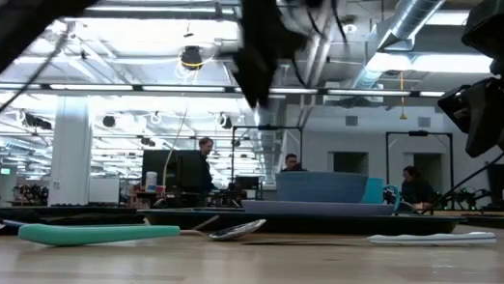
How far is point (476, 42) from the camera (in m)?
0.30
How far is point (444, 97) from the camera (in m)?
0.35
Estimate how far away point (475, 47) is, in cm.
30.5
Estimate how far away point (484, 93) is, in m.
0.30
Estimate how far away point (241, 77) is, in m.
0.48
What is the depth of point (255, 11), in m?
0.45
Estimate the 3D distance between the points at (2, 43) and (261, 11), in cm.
33.2
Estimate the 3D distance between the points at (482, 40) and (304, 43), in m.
0.23
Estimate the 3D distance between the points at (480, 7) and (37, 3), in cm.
49.9
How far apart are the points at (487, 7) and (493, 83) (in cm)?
7.1
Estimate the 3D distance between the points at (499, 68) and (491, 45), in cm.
2.5
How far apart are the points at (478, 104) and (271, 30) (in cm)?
28.0
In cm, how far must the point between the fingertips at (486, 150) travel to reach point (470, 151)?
1.4
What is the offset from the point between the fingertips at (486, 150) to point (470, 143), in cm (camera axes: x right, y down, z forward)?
-0.3, -0.7, 1.5
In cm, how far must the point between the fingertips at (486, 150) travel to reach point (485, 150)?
1.9
